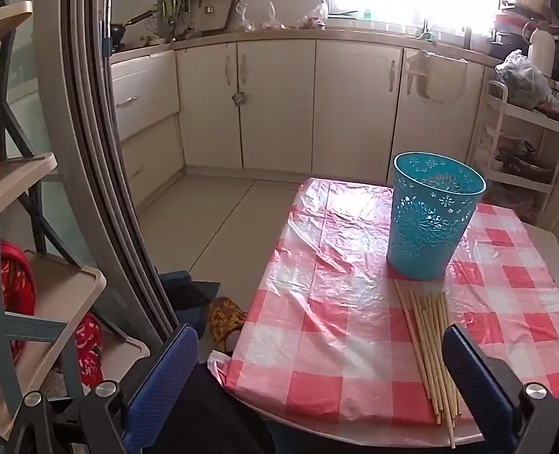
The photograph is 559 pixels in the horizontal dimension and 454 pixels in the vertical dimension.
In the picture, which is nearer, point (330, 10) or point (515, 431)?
point (515, 431)

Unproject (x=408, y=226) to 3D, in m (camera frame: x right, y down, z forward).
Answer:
(0.169, -0.001, 0.370)

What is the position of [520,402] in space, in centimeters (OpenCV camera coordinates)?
(6.3, 4.7, 5.1)

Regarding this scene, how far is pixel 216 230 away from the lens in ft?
4.17

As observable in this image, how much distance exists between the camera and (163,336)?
0.56 meters

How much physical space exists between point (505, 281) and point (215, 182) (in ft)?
4.81

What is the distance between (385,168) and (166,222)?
105.0 centimetres

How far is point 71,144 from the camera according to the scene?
0.31 m

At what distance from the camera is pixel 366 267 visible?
1.430ft

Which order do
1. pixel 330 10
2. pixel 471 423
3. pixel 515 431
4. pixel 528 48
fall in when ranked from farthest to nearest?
pixel 330 10, pixel 528 48, pixel 471 423, pixel 515 431

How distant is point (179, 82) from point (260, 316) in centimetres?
141.2

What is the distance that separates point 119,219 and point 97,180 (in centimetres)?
7.5

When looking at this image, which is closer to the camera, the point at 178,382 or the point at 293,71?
the point at 178,382

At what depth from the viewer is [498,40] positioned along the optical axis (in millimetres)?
1119

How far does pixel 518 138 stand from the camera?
0.97 metres

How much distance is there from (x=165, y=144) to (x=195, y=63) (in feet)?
1.44

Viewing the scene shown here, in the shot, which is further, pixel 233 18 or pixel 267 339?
pixel 233 18

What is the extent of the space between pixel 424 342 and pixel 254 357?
0.669 feet

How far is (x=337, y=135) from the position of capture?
1.32m

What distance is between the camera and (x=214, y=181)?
5.343 feet

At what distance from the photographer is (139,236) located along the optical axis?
1.543ft

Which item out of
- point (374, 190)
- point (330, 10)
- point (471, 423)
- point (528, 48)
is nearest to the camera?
point (471, 423)

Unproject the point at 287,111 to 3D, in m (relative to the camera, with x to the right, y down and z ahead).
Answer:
(0.027, -0.538, 1.324)
